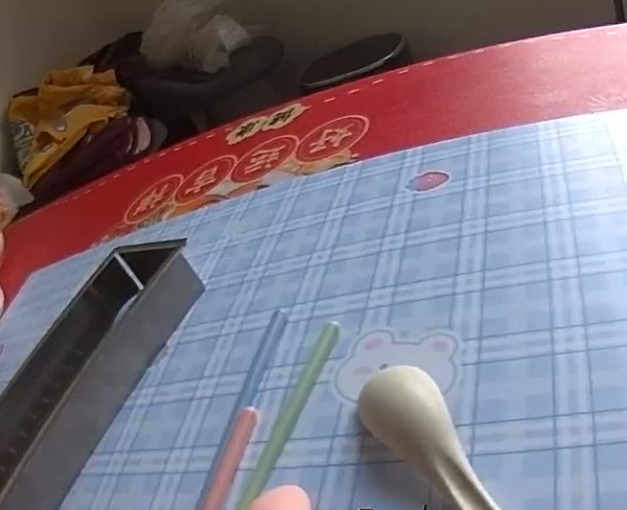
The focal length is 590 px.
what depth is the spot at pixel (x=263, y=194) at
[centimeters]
50.9 centimeters

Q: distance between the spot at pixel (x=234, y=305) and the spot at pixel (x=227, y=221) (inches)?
4.9 inches

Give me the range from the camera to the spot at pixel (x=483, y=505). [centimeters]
19.8 centimeters

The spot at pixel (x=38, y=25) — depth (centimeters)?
125.2 centimeters

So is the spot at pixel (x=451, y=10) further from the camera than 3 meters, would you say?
nope

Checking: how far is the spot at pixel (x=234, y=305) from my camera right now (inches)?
15.5 inches

